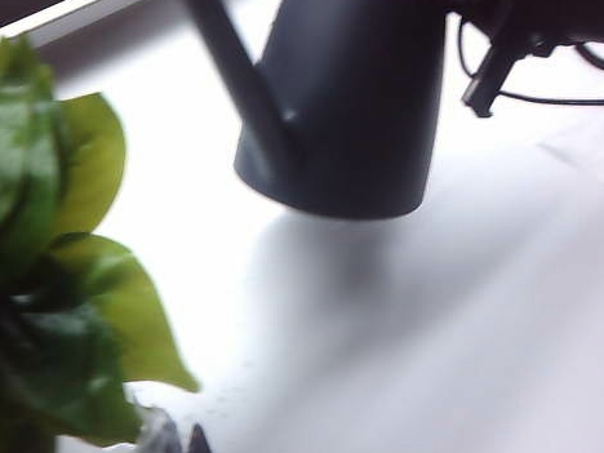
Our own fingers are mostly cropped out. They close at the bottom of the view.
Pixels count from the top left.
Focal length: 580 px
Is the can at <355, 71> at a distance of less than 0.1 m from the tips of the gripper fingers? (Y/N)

N

